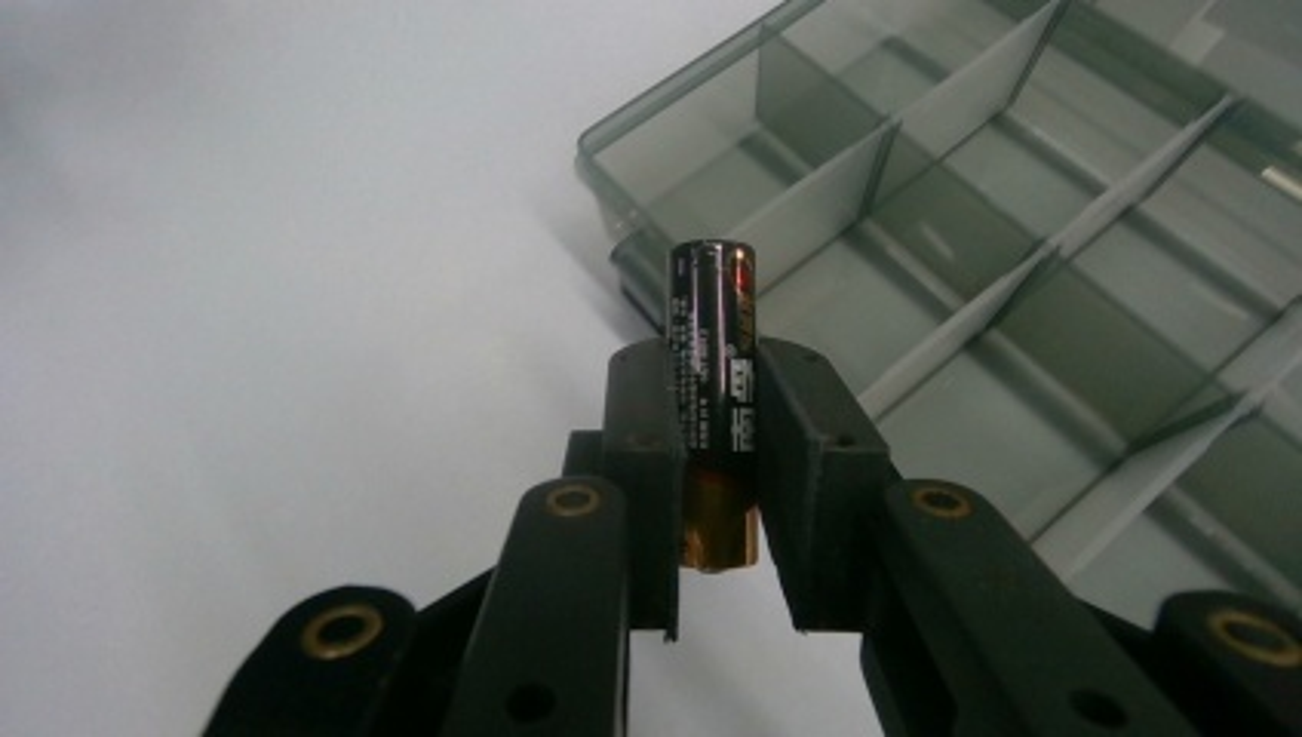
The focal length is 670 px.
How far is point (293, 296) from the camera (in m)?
0.213
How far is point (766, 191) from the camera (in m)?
0.210
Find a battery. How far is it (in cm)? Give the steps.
Pixel: (710, 265)
Opposite edges: (710, 240), (714, 569)
Span in the image = sqrt((714 - 710)**2 + (569 - 240)**2) = 329 px
Actual span ~ 5.0 cm
Depth = focal length * actual span / span in the image = 670 * 5.0 / 329 = 10.2 cm
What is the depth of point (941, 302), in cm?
19.0
